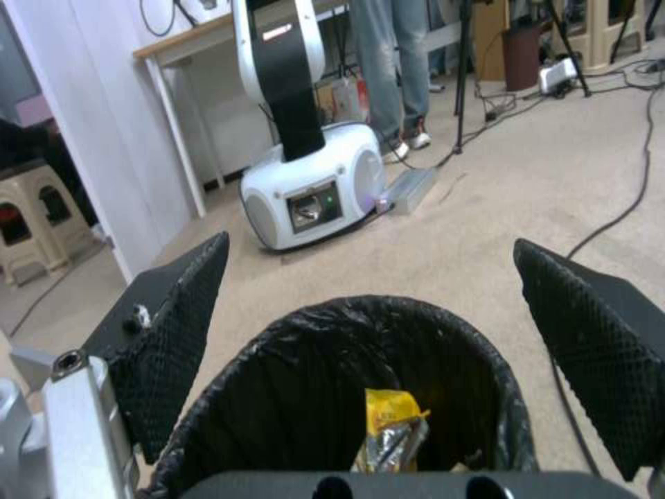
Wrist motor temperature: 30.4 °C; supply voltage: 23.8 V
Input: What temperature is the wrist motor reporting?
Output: 30.4 °C
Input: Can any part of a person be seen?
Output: Yes, a person's legs and shoes are visible in the background.
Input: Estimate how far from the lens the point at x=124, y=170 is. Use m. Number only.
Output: 1.44
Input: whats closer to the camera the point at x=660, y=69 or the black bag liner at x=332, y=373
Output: black bag liner at x=332, y=373
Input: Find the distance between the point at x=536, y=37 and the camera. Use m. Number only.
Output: 1.74
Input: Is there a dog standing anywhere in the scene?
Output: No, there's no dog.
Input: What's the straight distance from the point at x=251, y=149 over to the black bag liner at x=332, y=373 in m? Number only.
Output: 2.08
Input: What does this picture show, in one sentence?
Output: A robot gripper's two dark, textured fingers are over a black-lined bin with a yellow and silver wrapper inside, in a room with a white robot, a person's legs, stools and cables on the floor.
